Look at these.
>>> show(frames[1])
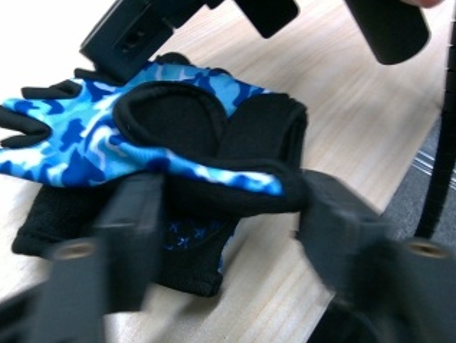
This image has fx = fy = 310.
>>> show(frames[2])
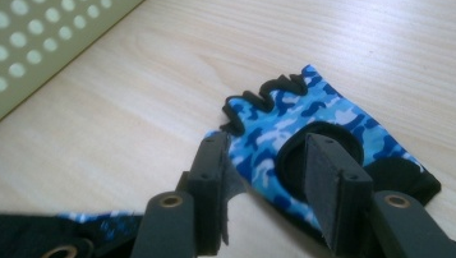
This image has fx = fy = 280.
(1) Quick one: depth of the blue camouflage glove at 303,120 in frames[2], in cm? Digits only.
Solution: 16.3
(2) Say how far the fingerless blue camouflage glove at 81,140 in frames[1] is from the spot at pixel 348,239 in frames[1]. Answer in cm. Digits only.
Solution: 8.6
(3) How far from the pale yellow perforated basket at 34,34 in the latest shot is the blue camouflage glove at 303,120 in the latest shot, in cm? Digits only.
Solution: 19.8
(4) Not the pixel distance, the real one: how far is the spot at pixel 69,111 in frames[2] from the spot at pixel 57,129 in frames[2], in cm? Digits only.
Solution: 1.6
